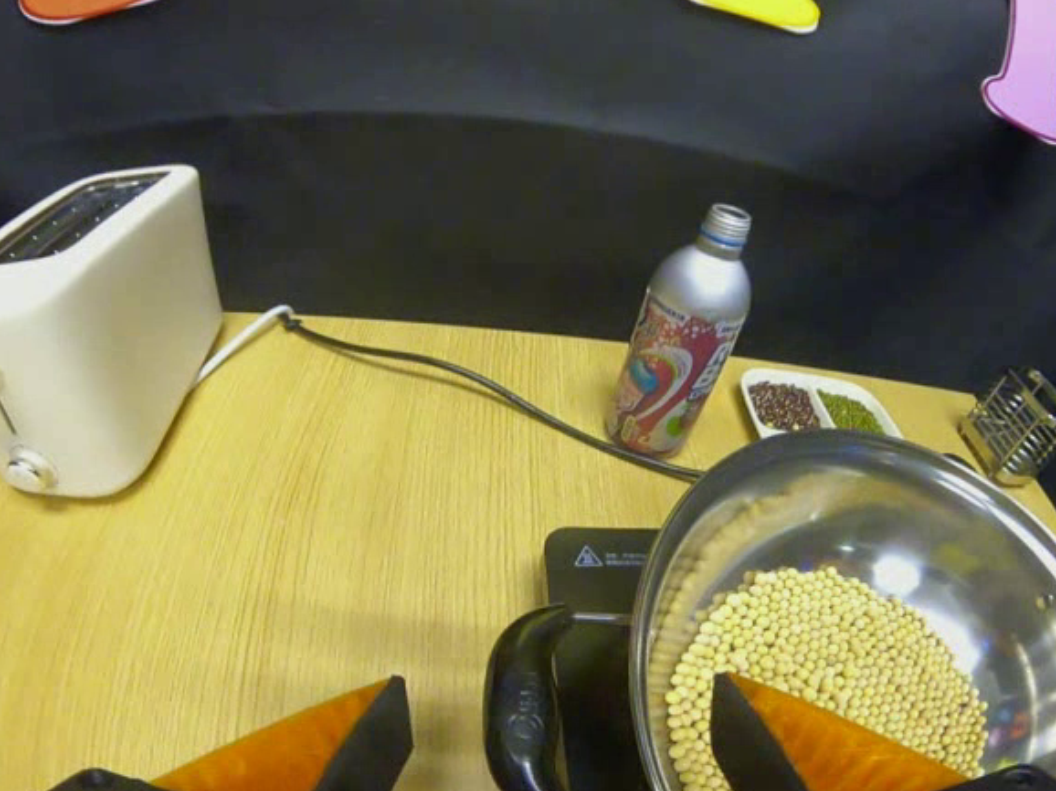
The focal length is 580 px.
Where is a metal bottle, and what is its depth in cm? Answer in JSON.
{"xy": [686, 331], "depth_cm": 31.1}
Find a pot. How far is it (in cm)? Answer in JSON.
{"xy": [1020, 585], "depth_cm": 23.4}
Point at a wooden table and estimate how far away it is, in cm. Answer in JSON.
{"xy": [232, 565], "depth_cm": 26.1}
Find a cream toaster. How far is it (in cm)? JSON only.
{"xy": [79, 331], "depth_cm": 19.8}
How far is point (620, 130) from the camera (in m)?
0.43
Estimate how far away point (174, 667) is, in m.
0.21
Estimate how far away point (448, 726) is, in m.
0.23
